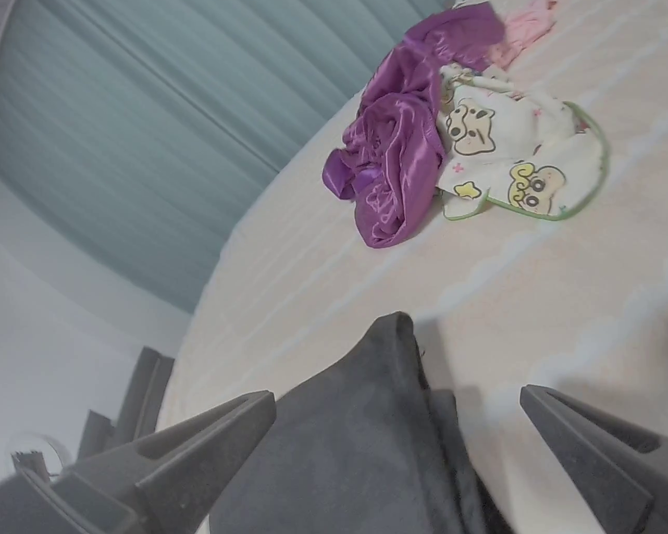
Input: Is the point at x=540, y=472 located more distant from the camera compared to the point at x=496, y=206? Yes or no?
Output: no
Input: which one closer to camera, the point at x=195, y=154 or the point at x=474, y=136? Reply in plain English.
Output: The point at x=474, y=136, it seems.
Input: I'd like the distance from the camera to the point at x=386, y=123. Measure in m. Reply in plain English.
Output: 0.250 m from the camera.
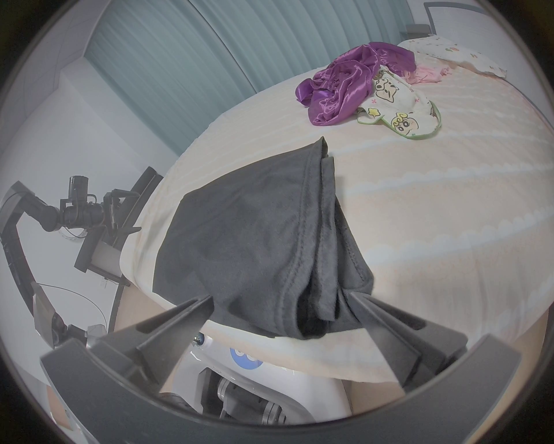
Input: Is the point at x=280, y=269 located more distant from the camera compared to the point at x=331, y=101? Yes or no?
Output: no
Input: which one closer to camera, the point at x=203, y=259 or the point at x=412, y=236? Reply in plain English.
Output: The point at x=412, y=236, it seems.
Input: I'd like the distance from the camera to the point at x=204, y=265. Measure in m. Reply in plain English.
Output: 0.165 m from the camera.
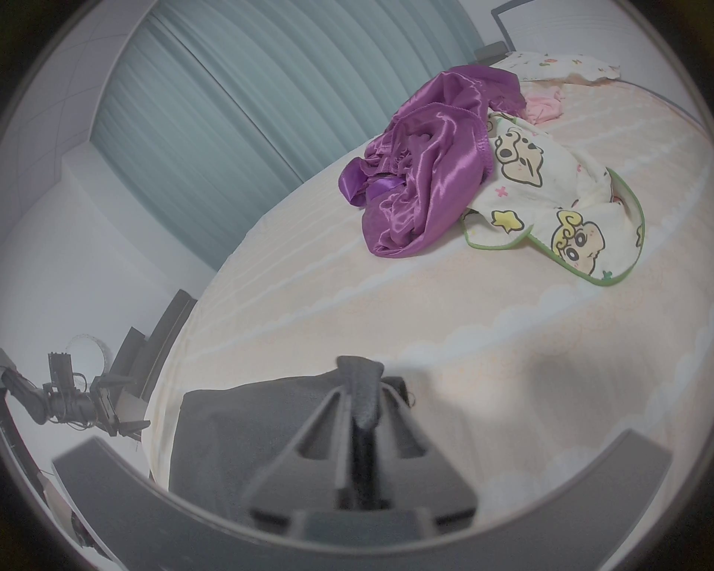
Input: Is the point at x=207, y=267 located more distant from the camera compared to the point at x=295, y=370? Yes or no?
Output: yes
Input: which one closer to camera, the point at x=294, y=349 or the point at x=367, y=170? Reply in plain English.
Output: The point at x=294, y=349, it seems.
Input: I'd like the distance from the camera to the point at x=482, y=260. Measure in m. Reply in plain English.
Output: 0.119 m from the camera.
